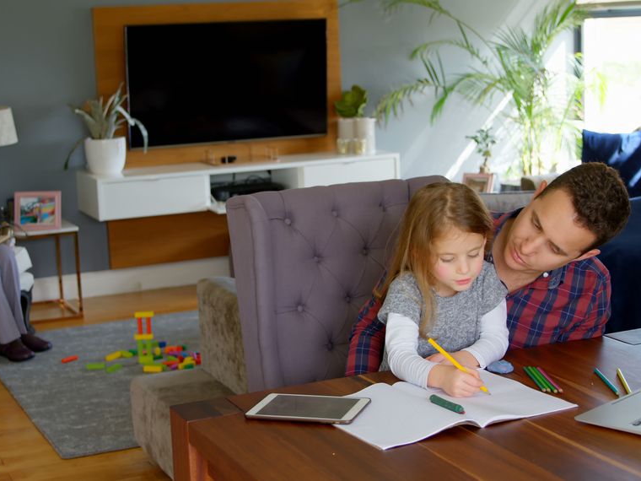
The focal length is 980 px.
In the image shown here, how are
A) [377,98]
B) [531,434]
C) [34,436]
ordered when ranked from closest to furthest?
1. [531,434]
2. [34,436]
3. [377,98]

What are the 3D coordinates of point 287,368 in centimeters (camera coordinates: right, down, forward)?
(-8, 31, 241)

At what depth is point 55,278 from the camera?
223 inches

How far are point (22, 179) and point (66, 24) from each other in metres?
0.90

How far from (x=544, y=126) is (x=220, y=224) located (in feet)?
7.42

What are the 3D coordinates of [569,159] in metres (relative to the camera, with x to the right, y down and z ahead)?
(1.71, -0.55, 6.77)

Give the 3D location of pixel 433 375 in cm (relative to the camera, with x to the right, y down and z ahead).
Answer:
(20, 23, 171)

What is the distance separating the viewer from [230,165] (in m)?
5.82

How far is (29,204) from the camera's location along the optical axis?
5.37m

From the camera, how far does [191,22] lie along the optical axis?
580 cm

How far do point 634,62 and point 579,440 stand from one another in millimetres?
5808

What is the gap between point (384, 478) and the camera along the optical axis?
1.38 m

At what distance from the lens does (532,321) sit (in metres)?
2.18

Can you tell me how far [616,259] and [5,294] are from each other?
9.39 ft

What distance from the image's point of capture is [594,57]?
23.1ft

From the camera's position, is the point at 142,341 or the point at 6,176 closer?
the point at 142,341

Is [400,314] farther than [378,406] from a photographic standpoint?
Yes

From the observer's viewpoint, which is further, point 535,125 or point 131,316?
point 535,125

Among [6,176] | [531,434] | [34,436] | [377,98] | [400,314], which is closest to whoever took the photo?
[531,434]

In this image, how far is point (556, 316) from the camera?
2163 mm

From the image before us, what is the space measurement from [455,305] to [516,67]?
486cm

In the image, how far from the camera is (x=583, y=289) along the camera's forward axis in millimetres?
2176

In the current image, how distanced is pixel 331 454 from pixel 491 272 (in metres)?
0.73
